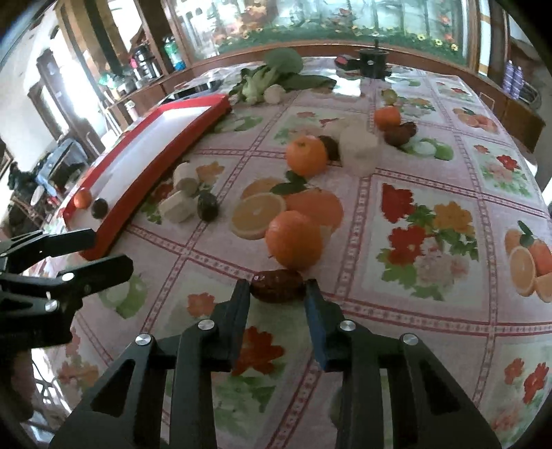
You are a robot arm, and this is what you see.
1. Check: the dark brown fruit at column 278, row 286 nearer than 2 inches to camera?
No.
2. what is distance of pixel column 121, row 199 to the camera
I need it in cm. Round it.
Roughly 18 centimeters from the viewpoint.
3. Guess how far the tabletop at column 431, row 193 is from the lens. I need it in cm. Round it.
Roughly 15 centimeters from the viewpoint.
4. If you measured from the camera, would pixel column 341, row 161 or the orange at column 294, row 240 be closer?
It looks like the orange at column 294, row 240 is nearer.
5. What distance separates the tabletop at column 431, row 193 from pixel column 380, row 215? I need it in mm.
Straight line: 60 millimeters.
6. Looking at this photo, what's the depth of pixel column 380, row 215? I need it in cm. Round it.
15 centimeters.
